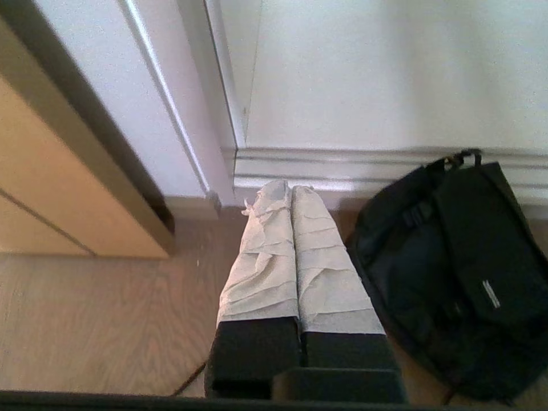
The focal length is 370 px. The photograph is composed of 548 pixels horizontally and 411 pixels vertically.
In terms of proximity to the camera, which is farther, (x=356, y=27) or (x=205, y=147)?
(x=356, y=27)

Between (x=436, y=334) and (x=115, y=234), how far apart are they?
0.519 metres

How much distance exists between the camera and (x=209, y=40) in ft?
1.599

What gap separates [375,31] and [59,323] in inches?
35.08

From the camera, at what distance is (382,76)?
79.3 cm

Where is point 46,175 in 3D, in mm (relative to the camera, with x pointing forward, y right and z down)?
(416, -265, -35)

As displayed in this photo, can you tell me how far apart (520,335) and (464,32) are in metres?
0.630

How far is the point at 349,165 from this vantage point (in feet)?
2.319

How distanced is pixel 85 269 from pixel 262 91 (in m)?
0.506

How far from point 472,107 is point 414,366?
0.502 meters

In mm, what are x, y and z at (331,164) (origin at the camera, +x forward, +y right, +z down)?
(709, 107, -76)

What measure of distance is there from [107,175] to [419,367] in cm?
55.9

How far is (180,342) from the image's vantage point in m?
0.639

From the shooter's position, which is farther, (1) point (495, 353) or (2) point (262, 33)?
(2) point (262, 33)

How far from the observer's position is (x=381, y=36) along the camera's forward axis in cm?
84.2

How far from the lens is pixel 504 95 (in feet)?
2.500

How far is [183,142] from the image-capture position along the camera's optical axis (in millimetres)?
540

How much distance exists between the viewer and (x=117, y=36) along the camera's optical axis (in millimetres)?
365

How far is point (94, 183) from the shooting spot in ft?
1.408

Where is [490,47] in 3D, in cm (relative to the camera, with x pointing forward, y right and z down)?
(81.8, 45.7, -33.5)

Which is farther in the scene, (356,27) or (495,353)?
(356,27)
